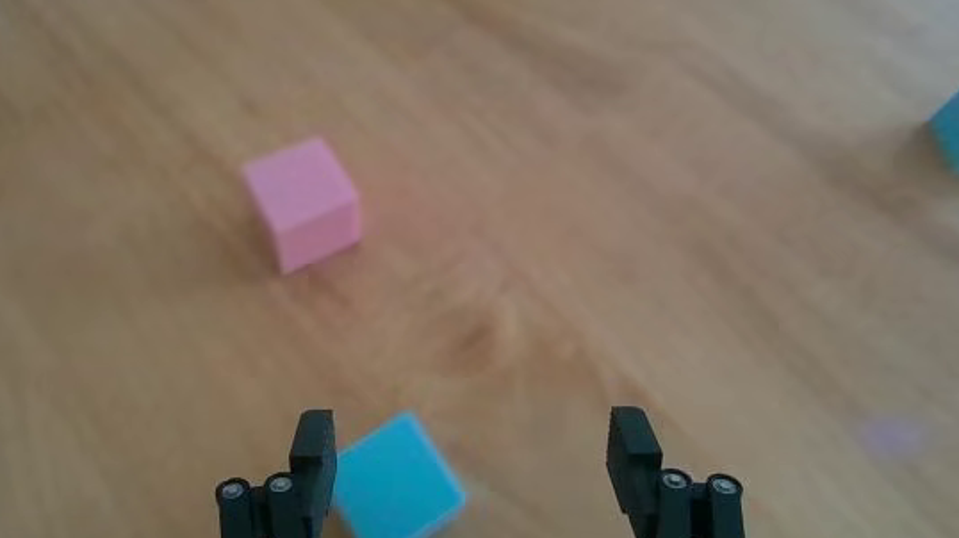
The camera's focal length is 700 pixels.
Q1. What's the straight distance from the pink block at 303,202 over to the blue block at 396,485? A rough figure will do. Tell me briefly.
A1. It's about 4 inches.

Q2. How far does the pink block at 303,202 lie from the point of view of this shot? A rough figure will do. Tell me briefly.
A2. I'd estimate 9 inches.

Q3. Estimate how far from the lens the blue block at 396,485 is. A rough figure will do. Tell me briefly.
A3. About 8 inches from the camera.

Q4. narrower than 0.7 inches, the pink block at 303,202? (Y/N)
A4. N.

